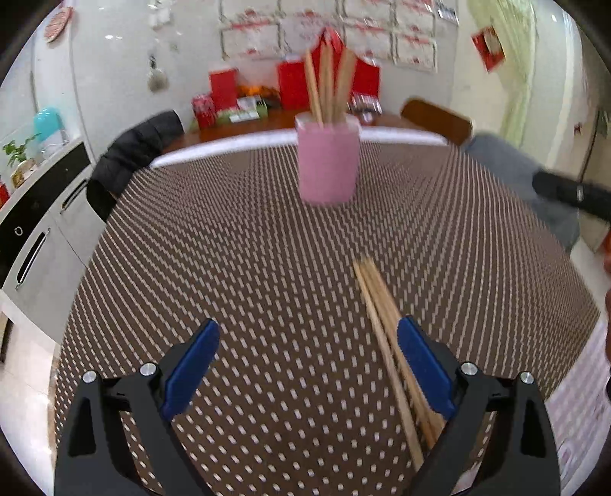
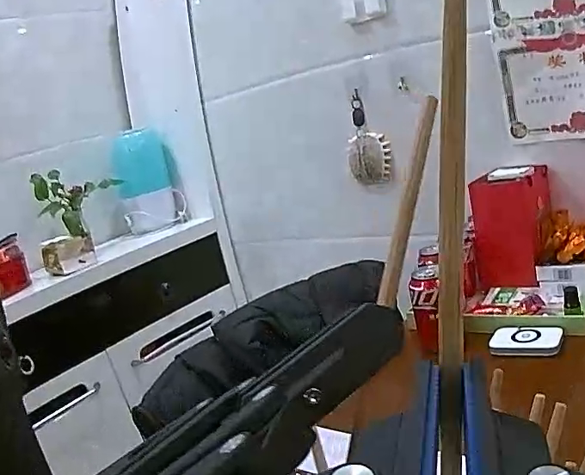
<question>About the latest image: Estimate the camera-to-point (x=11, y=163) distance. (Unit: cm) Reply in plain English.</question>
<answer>The range from the camera to point (x=11, y=163) is 133.4 cm.</answer>
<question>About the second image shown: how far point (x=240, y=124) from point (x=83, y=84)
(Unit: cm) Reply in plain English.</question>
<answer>The actual distance between point (x=240, y=124) and point (x=83, y=84) is close to 57.1 cm.</answer>
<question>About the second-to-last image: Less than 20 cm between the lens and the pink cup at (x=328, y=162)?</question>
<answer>no</answer>
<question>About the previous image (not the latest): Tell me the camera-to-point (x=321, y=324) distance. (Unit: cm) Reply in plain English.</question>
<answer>The distance from the camera to point (x=321, y=324) is 19.6 cm.</answer>
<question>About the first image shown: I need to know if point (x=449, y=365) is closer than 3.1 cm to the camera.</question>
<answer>no</answer>
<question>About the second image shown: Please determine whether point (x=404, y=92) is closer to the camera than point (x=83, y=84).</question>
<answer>yes</answer>
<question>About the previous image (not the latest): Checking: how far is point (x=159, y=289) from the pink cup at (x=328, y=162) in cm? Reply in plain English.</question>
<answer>The direct distance between point (x=159, y=289) and the pink cup at (x=328, y=162) works out to 24.5 cm.</answer>
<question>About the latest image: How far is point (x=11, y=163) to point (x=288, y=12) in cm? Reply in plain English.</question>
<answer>Between point (x=11, y=163) and point (x=288, y=12), the distance is 85.4 cm.</answer>
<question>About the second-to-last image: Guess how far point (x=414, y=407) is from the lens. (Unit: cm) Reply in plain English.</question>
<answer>Point (x=414, y=407) appears at a camera distance of 13.8 cm.</answer>
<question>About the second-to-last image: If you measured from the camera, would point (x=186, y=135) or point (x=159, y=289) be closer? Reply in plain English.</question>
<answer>In the comparison between point (x=186, y=135) and point (x=159, y=289), the closer to the camera is point (x=159, y=289).</answer>
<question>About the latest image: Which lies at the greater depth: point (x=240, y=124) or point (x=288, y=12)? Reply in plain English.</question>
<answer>Depth comparison of point (x=240, y=124) and point (x=288, y=12): the farther is point (x=240, y=124).</answer>
